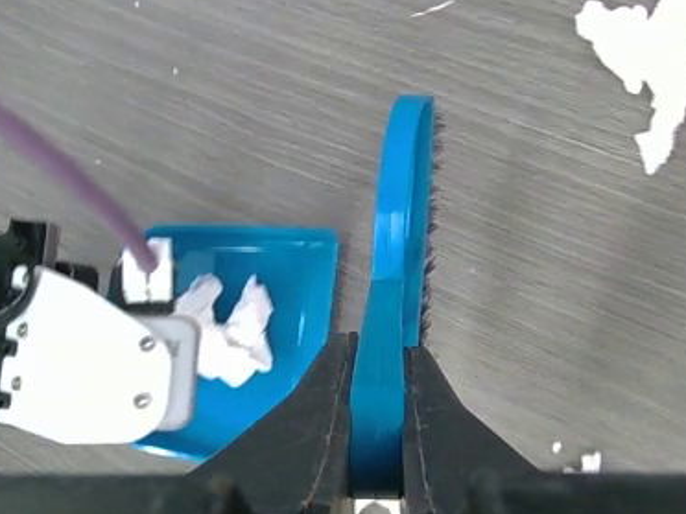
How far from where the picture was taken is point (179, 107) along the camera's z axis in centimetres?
43.8

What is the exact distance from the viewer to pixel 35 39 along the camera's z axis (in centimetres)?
48.2

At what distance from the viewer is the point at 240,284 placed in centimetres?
38.8

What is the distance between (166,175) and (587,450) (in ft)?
0.91

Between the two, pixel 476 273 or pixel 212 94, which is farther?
pixel 212 94

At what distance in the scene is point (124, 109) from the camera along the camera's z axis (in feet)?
1.48

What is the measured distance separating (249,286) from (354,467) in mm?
280

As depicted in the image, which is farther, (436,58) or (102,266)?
(102,266)

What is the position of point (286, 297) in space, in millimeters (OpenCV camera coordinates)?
(-29, 21, 380)

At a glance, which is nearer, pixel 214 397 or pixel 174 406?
pixel 174 406

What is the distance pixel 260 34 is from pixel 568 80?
179 mm

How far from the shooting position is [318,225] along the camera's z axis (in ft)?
1.30

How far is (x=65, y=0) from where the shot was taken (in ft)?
1.57

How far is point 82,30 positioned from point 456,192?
0.27m

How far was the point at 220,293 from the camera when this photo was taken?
1.278 feet

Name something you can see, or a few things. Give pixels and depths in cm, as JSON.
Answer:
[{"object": "pan", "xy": [299, 273], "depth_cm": 37.9}, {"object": "brush", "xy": [399, 238], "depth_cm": 16.2}]

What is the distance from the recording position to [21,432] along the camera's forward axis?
44.1cm

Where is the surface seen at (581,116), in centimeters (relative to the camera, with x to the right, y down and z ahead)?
(12.1, -7.1, 35.9)
